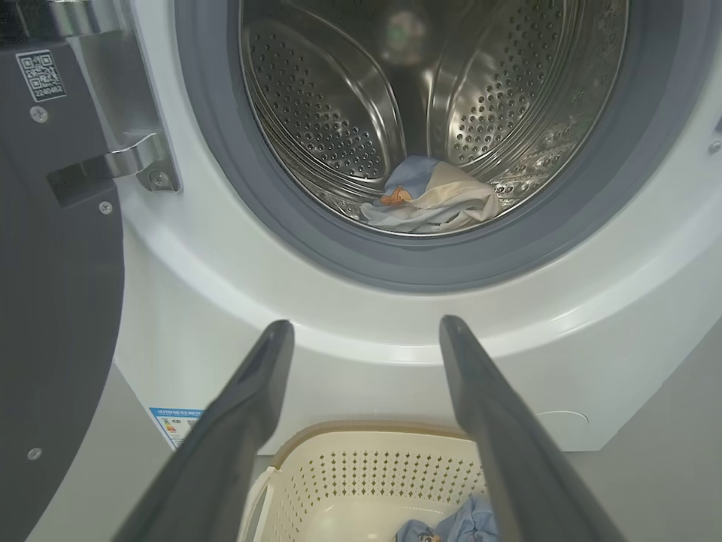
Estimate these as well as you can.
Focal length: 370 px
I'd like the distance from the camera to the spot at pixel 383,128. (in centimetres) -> 56.1 cm
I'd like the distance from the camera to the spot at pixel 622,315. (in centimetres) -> 31.2 cm
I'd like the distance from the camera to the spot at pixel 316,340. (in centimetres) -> 34.0 cm
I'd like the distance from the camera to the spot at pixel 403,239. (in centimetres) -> 35.5 cm
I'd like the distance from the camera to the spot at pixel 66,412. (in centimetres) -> 22.3 cm
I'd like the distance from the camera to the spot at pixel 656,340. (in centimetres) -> 33.6 cm
